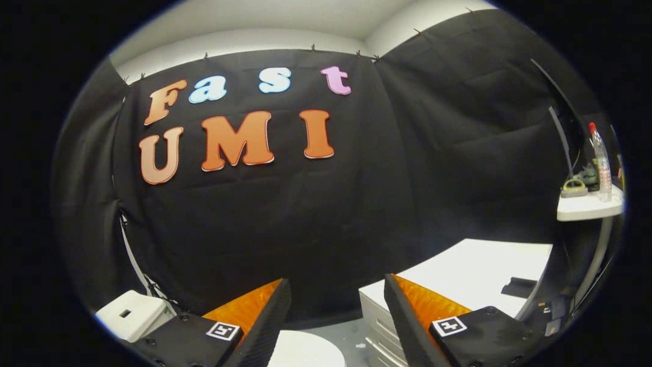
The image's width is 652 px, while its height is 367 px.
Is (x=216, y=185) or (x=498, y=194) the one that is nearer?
(x=498, y=194)

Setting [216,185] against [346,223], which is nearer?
[216,185]

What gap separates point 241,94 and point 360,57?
102.2cm

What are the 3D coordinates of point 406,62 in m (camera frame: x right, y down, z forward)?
(0.571, -1.072, 1.134)

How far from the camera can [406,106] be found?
48.84 inches

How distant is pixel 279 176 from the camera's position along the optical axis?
1053 millimetres

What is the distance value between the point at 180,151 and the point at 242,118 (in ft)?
1.358

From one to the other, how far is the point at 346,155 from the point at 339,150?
0.189 ft

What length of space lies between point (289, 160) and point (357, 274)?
35.86 inches

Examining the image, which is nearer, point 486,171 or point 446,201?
point 486,171

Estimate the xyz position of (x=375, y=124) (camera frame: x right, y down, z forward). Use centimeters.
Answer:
(33.2, -47.3, 128.6)

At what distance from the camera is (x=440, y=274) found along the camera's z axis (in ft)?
1.457

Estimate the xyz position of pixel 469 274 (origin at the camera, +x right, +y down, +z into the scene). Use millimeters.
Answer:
(397, 279, 388)

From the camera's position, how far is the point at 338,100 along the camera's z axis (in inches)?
47.99

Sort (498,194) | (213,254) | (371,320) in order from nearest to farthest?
1. (371,320)
2. (498,194)
3. (213,254)

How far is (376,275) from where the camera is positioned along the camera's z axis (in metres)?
1.173

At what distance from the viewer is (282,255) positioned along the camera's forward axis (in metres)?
1.031

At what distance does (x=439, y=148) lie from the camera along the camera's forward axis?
1057 millimetres

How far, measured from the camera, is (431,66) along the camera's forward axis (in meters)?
0.942

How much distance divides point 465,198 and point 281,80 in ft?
4.561

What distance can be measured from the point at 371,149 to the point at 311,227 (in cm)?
67.6

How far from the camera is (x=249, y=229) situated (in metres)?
0.990

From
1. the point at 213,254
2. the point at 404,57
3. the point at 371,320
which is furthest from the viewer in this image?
the point at 404,57
